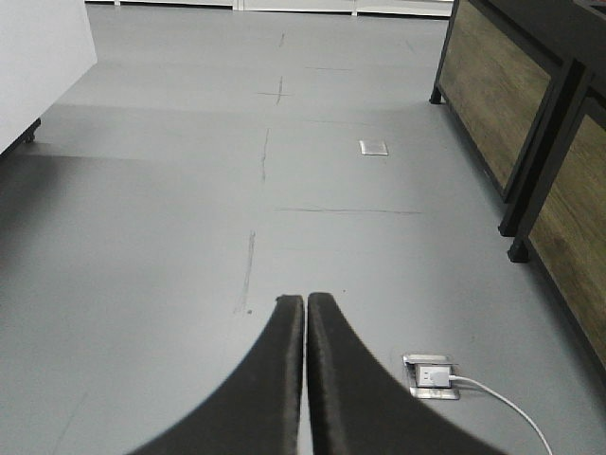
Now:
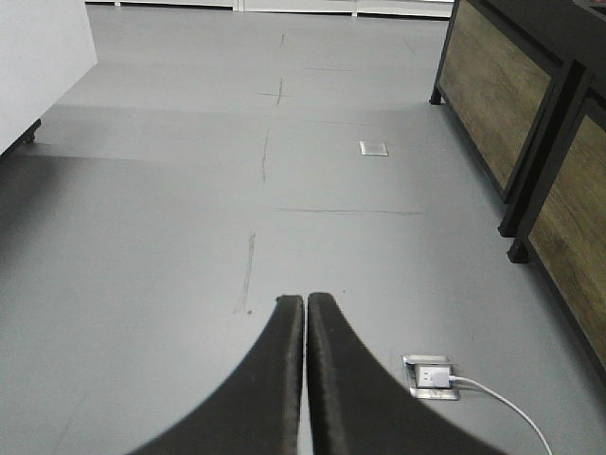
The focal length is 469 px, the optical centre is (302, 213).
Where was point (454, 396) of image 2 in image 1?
[454, 396]
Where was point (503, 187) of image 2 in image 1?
[503, 186]
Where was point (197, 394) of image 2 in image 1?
[197, 394]
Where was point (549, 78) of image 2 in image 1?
[549, 77]
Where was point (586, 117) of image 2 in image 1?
[586, 116]
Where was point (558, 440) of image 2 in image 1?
[558, 440]
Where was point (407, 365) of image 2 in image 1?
[407, 364]
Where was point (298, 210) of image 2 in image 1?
[298, 210]
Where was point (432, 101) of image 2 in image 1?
[432, 101]
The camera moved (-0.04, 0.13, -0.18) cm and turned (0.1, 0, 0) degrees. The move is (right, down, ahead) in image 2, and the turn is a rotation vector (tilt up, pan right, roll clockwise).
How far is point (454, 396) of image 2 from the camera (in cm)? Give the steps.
In image 1: (454, 396)
Lens distortion: small
With the camera's turn undone = (454, 396) rotated by (-0.1, 0, 0) degrees = (454, 397)
Shift in y = 397 − 396 = 1 px, too small to triangulate
Depth ≈ 111.7 cm
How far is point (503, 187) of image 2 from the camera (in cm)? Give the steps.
In image 1: (503, 186)
Lens distortion: small
With the camera's turn undone = (503, 186) rotated by (-0.1, 0, 0) degrees = (503, 187)
Shift in x = 503 − 503 = 0 px, too small to triangulate
Depth ≈ 164.3 cm
